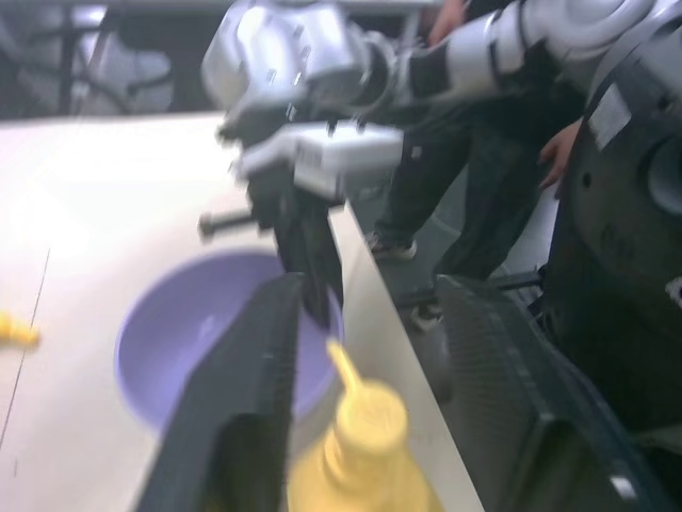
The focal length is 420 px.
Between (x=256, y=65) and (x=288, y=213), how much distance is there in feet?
0.30

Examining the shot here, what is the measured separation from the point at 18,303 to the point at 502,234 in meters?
0.92

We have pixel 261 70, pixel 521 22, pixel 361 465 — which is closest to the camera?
pixel 361 465

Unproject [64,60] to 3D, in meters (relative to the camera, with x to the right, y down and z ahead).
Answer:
(-0.690, -0.494, 1.037)

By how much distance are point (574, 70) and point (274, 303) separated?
1.114ft

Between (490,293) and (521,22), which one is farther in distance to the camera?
(521,22)

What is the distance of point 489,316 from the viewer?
0.07 m

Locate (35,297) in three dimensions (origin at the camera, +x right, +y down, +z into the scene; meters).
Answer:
(-0.325, 0.042, 0.443)

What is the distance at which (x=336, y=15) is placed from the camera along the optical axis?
271 mm

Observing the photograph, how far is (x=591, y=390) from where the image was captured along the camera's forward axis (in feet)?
0.22

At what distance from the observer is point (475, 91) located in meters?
0.40

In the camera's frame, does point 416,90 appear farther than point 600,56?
Yes

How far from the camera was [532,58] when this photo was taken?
34.6cm

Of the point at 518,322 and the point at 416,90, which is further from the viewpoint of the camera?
the point at 416,90

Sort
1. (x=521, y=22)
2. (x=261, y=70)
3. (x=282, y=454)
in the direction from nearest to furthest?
(x=282, y=454), (x=261, y=70), (x=521, y=22)

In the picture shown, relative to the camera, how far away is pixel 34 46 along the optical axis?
964mm

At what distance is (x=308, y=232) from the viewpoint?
0.25 meters

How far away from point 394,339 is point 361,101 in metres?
0.23

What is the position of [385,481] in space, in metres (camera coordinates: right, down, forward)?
(0.018, 0.090, 0.169)

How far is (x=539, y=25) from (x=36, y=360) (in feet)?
1.74

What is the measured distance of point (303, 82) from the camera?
0.25 m

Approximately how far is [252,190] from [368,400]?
0.15m

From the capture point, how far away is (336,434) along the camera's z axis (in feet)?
0.49
